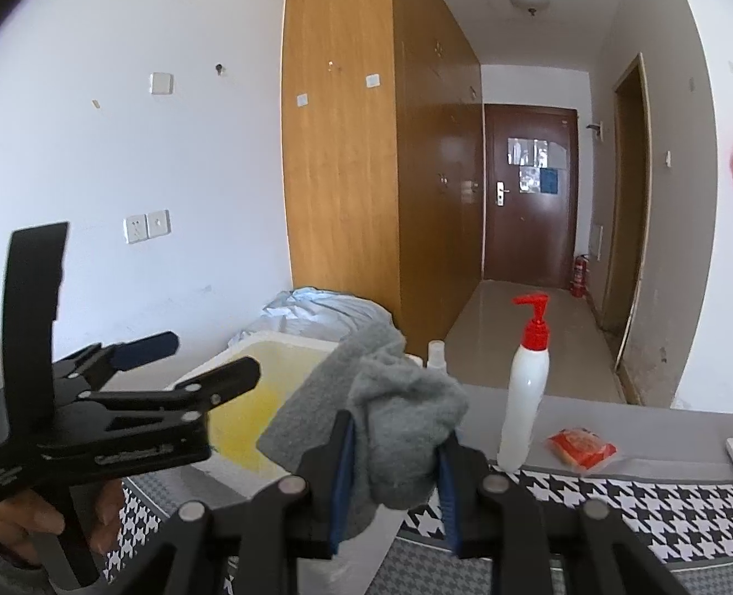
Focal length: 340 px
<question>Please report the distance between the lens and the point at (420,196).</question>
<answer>1.58m</answer>
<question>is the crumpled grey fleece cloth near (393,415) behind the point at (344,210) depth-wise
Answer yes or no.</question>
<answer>No</answer>
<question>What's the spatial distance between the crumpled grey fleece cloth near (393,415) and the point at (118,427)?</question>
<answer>0.11m</answer>
